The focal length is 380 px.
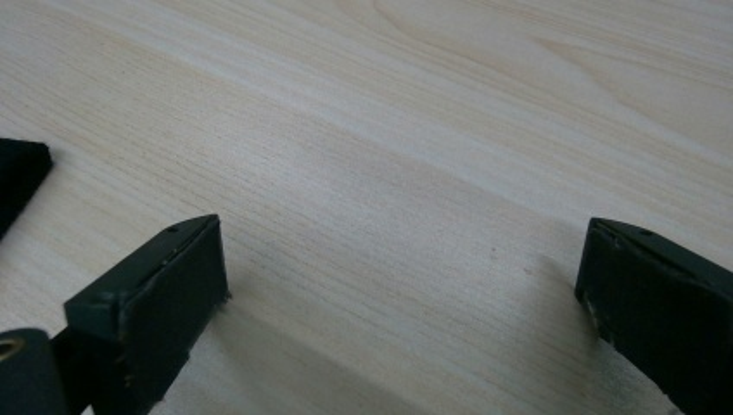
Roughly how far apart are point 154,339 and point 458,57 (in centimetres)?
13.1

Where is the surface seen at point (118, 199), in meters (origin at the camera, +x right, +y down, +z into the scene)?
(-0.075, -0.003, 0.114)

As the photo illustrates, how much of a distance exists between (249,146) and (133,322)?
0.247 feet

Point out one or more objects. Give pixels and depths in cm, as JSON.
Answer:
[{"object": "flat sock", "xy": [18, 173], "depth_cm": 11.0}]

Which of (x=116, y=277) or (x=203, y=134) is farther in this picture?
(x=203, y=134)

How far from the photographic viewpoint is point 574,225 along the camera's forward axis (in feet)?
0.363

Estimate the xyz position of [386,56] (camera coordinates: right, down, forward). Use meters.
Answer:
(0.008, -0.057, 0.140)

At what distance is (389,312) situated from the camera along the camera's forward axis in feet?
0.327

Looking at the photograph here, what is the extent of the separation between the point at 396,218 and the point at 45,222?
104 millimetres

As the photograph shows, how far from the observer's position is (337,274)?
104 millimetres

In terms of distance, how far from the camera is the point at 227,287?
0.100 meters

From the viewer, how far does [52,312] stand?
0.099m

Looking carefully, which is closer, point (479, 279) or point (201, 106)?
point (479, 279)

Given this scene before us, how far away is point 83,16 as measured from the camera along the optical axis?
0.149 m

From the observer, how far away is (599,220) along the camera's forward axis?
0.084m

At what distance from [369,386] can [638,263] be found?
64 millimetres

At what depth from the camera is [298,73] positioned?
0.136 meters

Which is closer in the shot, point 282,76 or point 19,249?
point 19,249
